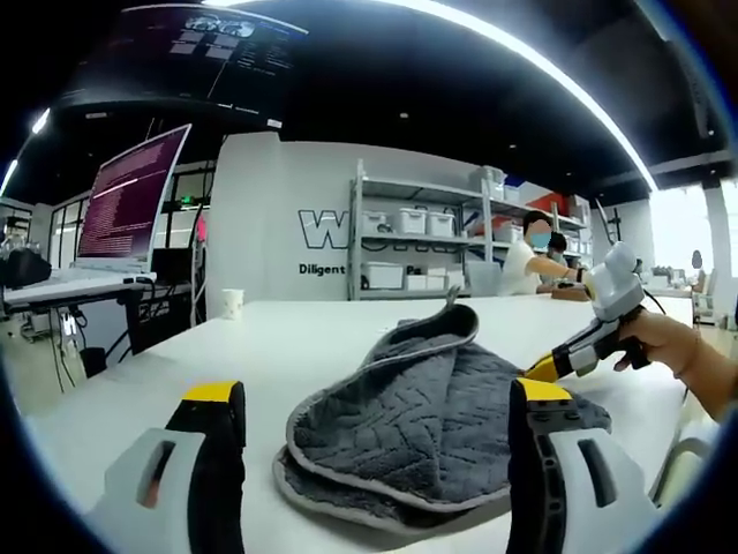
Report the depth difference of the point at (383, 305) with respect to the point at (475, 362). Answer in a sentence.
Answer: I'd say 0.76 meters.
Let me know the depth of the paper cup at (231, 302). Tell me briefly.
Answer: Roughly 0.60 meters.
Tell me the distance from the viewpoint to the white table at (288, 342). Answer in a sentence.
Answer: I'd estimate 0.44 meters.
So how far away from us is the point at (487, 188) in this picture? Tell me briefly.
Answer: 2.54 meters from the camera.
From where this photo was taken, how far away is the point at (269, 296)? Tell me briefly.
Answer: Somewhere near 2.58 meters.
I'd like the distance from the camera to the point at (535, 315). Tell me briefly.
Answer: Depth: 0.68 meters.
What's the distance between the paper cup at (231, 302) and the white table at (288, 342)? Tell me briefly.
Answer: Roughly 0.29 meters in a straight line.
